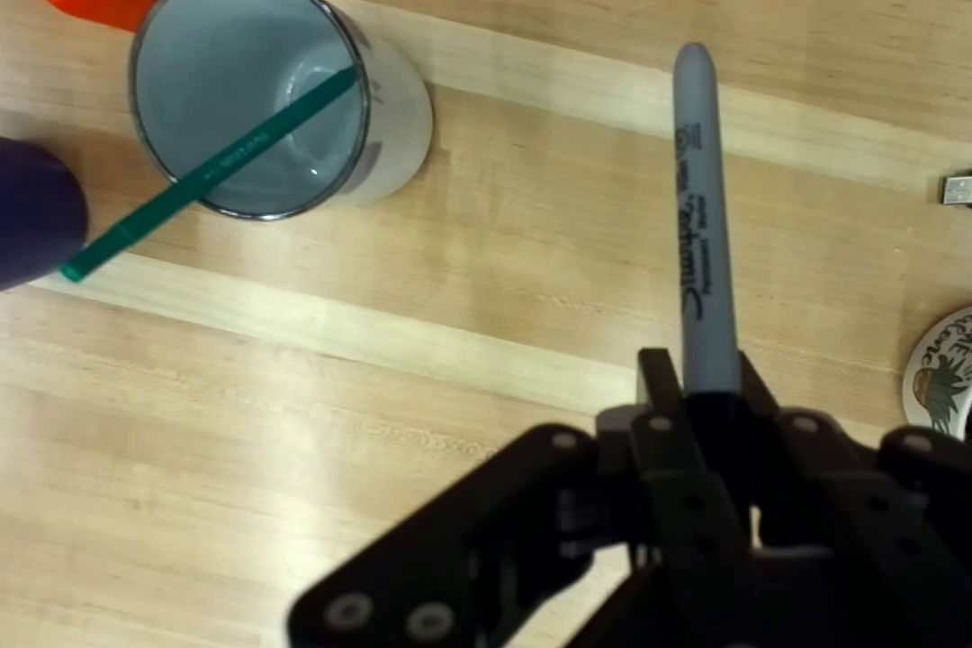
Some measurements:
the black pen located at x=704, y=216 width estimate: 1 centimetre.
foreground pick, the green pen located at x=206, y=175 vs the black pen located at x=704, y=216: The black pen.
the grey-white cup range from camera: 22 centimetres.
